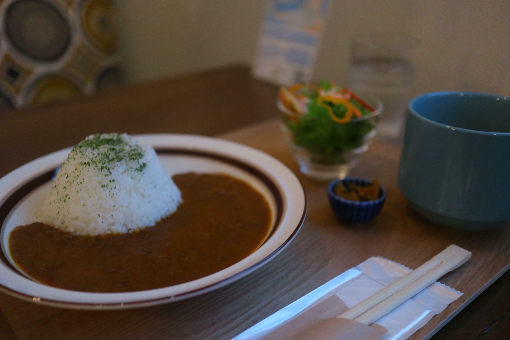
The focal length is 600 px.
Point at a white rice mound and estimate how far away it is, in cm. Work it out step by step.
Location: (110, 188)
Edge pixels: (45, 201), (170, 178)
Span in pixels = sqrt((170 - 45)^2 + (201 - 178)^2) = 127 px
True span: about 9.5 cm
Distance from the camera = focal length * true span / span in pixels = 600 * 9.5 / 127 = 44.9 cm
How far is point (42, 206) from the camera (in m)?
0.448
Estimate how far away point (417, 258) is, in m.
0.431
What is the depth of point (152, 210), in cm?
45.2
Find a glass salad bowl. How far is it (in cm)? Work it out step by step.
Location: (327, 127)
Edge pixels: (278, 107), (369, 143)
Span in pixels = sqrt((369 - 278)^2 + (143 - 107)^2) = 98 px
True span: about 8.5 cm
Distance from the camera = focal length * true span / span in pixels = 600 * 8.5 / 98 = 52.0 cm
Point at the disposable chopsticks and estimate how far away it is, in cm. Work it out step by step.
Location: (407, 285)
Edge pixels: (338, 317), (467, 250)
Span in pixels = sqrt((467 - 338)^2 + (317 - 250)^2) = 145 px
True span: about 9.4 cm
Distance from the camera = focal length * true span / span in pixels = 600 * 9.4 / 145 = 38.9 cm
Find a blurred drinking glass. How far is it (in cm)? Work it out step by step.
Location: (384, 75)
Edge pixels: (377, 33), (394, 139)
Span in pixels = sqrt((394 - 377)^2 + (139 - 33)^2) = 107 px
True span: about 10.9 cm
Distance from the camera = focal length * true span / span in pixels = 600 * 10.9 / 107 = 61.1 cm
